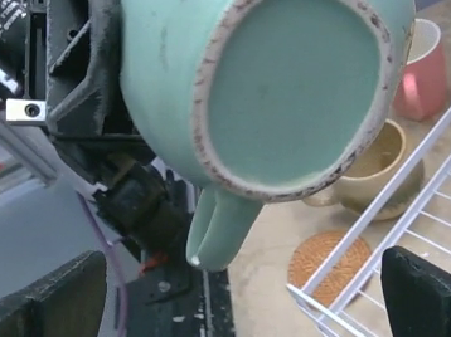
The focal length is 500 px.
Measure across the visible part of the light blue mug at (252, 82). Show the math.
Real span: about 7.0 cm
Edges: (121, 82), (398, 82)
Span in pixels = 398 - 121 = 277 px
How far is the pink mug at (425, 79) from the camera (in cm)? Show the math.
Real span: about 10.7 cm
Edges: (414, 120), (439, 29)
Span in pixels = sqrt((439 - 414)^2 + (120 - 29)^2) = 94 px
Depth = focal length * real span / span in pixels = 500 * 10.7 / 94 = 56.9 cm
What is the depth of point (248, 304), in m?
0.58
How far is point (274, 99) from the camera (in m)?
0.10
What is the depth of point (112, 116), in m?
0.18
